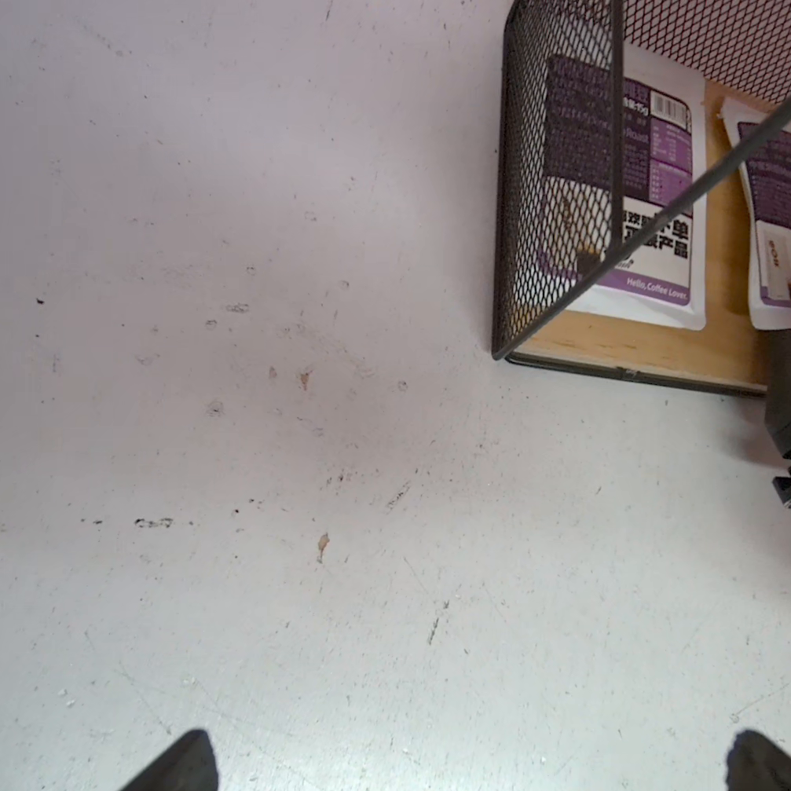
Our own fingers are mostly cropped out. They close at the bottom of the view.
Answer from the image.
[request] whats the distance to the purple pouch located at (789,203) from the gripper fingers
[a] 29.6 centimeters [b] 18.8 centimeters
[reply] a
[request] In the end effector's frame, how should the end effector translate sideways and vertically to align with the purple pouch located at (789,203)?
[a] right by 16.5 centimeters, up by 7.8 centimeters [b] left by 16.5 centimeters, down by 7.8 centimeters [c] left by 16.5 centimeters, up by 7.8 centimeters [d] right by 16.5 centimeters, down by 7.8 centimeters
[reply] a
